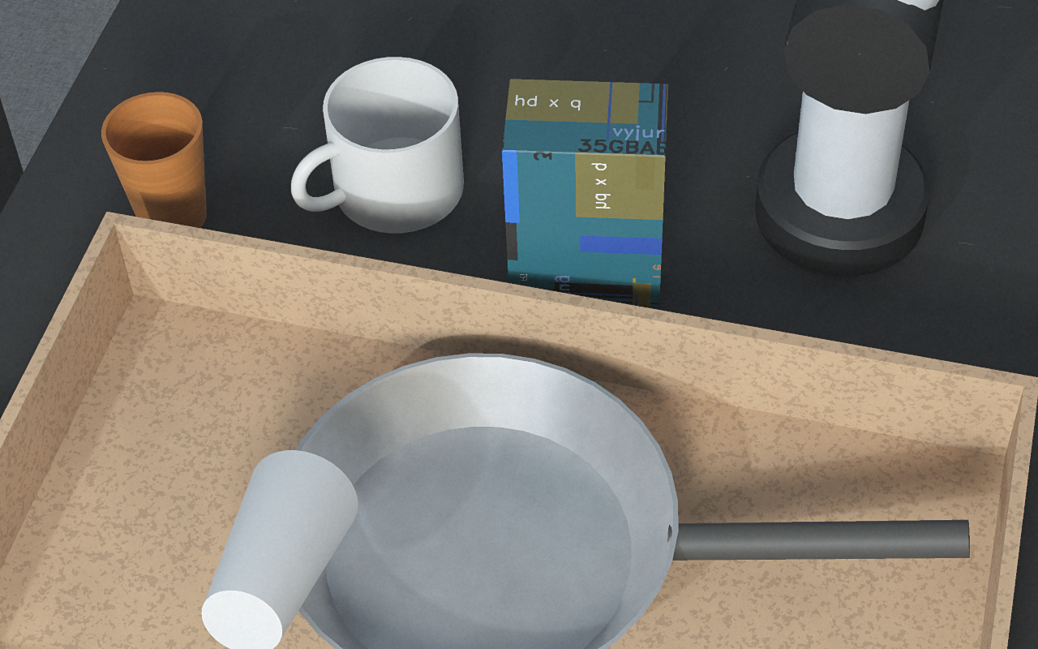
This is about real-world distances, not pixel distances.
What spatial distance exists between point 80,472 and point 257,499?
195 millimetres

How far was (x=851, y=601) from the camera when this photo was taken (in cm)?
121.4

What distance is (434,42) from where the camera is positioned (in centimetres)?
153.2

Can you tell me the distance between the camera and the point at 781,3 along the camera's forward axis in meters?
1.548

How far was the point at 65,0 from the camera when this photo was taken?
113.55 inches

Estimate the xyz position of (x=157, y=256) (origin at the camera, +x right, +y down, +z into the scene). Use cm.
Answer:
(-23.7, -4.4, 134.0)

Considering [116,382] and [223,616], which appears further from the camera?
[116,382]

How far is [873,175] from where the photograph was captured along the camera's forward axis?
4.375 ft

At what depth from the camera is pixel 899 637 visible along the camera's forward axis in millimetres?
1198

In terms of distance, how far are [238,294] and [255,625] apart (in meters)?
0.313

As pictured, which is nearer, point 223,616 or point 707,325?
point 223,616

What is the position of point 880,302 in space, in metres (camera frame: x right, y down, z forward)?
(0.241, -0.015, 1.362)

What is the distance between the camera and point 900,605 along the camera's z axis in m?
1.211

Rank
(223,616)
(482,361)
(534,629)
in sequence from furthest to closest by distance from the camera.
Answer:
(482,361)
(534,629)
(223,616)

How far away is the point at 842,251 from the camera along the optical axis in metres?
1.352

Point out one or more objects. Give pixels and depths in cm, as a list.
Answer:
- mug [389,121]: 145.1 cm

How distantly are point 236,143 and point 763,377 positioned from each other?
1.436 feet

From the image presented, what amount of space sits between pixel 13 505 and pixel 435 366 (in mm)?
272
